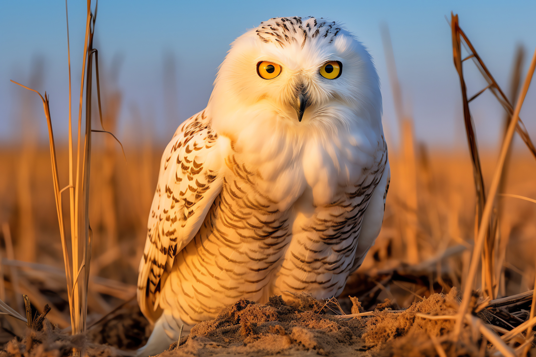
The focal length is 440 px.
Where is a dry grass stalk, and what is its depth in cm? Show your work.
Location: (474, 156)
Edge pixels: (453, 14), (491, 295)
Size in pixels = √((491 - 453)² + (295 - 14)²) = 284 px
Real size ≈ 35.0 cm
Depth = focal length · real size / size in pixels = 440 · 35.0 / 284 = 54.2 cm
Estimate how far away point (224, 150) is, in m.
0.53
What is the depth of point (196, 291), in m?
0.62
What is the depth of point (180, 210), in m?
0.58
